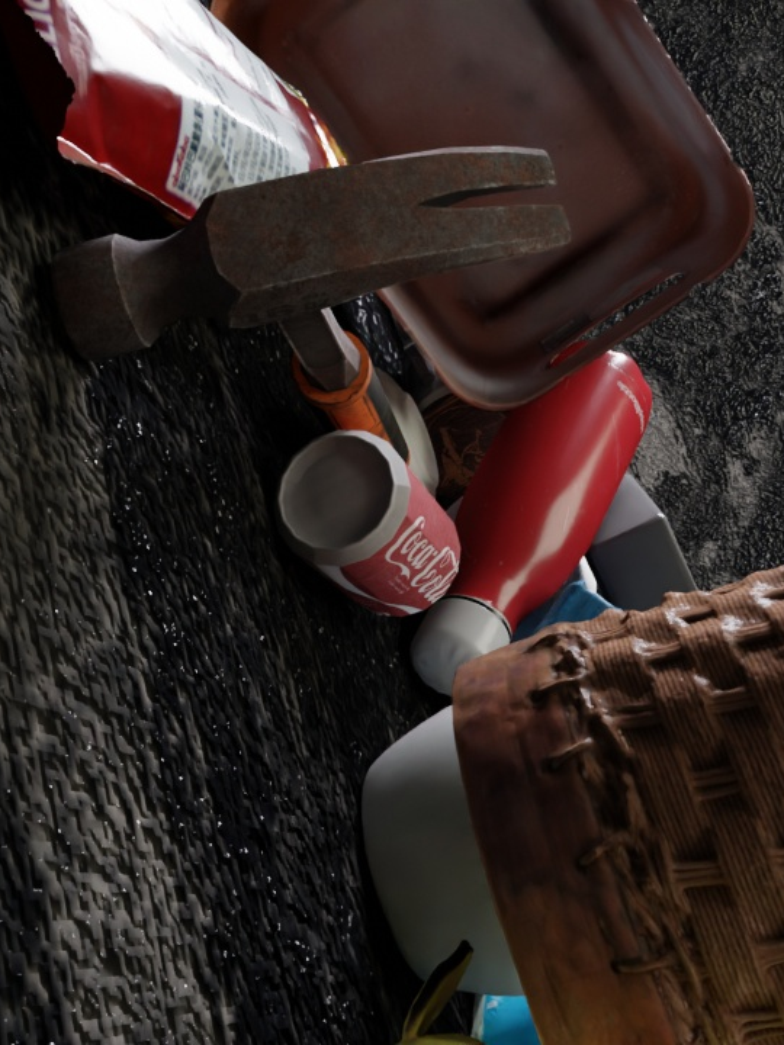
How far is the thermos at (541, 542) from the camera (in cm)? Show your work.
Opposite edges: (617, 350), (436, 692)
Physical size parallel to the image plane ≈ 20.5 cm
Size in pixels = sqrt((617 - 436)^2 + (692 - 350)^2) = 387 px
Focal length ≈ 1330 px
Depth = focal length * physical size / size in pixels = 1330 * 20.5 / 387 = 70.5 cm
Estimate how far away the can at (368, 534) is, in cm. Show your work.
Opposite edges: (302, 449), (432, 604)
Physical size parallel to the image plane ≈ 8.1 cm
Size in pixels = sqrt((432 - 302)^2 + (604 - 449)^2) = 202 px
Depth = focal length * physical size / size in pixels = 1330 * 8.1 / 202 = 53.3 cm
